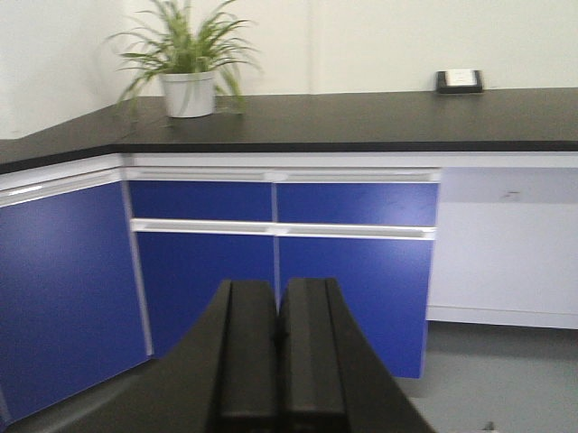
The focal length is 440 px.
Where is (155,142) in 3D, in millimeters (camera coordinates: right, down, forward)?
(-300, -134, 1085)

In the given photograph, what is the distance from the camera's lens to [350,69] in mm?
1636

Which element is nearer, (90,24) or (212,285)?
(212,285)

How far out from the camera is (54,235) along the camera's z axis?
41.57 inches

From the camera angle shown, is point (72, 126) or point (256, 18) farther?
point (256, 18)

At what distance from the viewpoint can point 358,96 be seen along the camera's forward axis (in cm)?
161.3

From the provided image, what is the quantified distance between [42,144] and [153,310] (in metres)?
0.535

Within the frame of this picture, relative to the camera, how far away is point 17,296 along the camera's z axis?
1.039 m

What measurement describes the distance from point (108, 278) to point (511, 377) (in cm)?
119.5

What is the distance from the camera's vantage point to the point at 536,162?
1020mm

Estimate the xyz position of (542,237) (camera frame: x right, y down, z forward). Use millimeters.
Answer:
(860, 130, 1479)

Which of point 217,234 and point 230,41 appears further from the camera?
point 230,41

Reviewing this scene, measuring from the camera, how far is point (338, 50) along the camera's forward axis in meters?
1.616

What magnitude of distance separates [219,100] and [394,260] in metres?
0.842

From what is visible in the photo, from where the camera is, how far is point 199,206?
3.807ft

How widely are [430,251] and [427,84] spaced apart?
0.739m

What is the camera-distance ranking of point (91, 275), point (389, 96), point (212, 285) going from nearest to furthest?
point (91, 275), point (212, 285), point (389, 96)

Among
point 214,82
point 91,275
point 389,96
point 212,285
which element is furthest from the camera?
point 389,96

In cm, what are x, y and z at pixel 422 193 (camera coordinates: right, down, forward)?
(35.3, -1.1, 111.1)

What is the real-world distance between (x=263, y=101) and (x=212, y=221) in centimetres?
58.6

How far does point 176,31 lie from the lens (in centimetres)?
133.7

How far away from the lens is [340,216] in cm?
116.2

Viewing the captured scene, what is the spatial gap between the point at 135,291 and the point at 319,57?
1024mm
